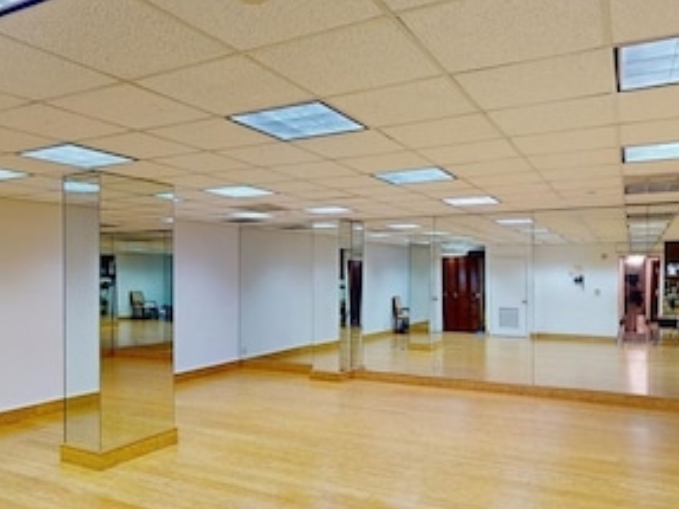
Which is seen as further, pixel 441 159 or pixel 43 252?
pixel 43 252

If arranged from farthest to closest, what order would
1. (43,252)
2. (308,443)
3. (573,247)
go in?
(573,247) → (43,252) → (308,443)

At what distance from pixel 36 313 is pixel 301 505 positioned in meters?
4.47

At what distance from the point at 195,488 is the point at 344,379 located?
475cm

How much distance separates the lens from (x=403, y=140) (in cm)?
378

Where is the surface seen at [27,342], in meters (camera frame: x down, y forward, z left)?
(1.06, 6.52, 3.76)

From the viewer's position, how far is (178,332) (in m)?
8.53

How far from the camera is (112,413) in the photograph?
18.2 ft

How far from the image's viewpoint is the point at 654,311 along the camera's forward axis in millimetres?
9718

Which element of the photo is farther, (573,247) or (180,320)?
(573,247)

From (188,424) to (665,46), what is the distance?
5616 mm

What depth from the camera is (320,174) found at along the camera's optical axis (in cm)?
500

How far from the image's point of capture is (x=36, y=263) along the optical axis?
6.64 m

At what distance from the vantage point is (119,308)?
6040 mm

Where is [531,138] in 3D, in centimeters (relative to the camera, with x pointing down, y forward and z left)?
(-76, 372, -126)

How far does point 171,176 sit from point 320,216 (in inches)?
146

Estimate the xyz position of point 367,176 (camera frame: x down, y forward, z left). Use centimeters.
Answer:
(-71, 514, -25)

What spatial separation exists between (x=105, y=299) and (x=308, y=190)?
2406 mm

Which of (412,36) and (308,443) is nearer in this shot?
(412,36)

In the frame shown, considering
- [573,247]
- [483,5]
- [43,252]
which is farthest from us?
[573,247]

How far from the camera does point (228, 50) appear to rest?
226cm

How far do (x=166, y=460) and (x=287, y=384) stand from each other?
3.72m

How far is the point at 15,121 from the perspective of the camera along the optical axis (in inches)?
126
